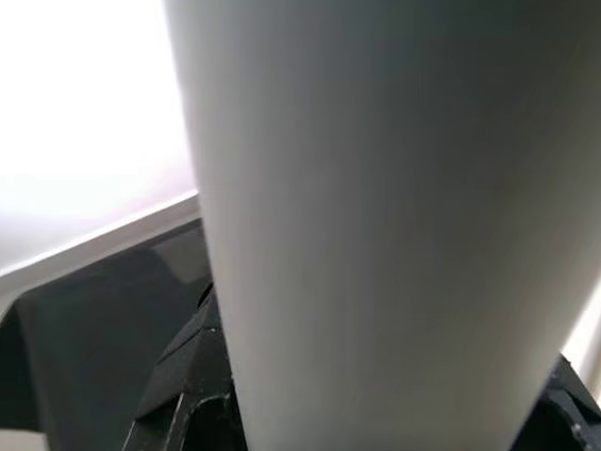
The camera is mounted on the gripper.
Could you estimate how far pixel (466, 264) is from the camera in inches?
around 2.0in
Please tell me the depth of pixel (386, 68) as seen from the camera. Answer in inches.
around 1.7in
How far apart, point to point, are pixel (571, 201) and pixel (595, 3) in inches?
around 0.8in
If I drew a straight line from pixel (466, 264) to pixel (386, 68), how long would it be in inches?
around 1.0in
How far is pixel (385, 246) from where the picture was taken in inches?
around 2.0in
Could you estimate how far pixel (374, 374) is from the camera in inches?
around 2.4in
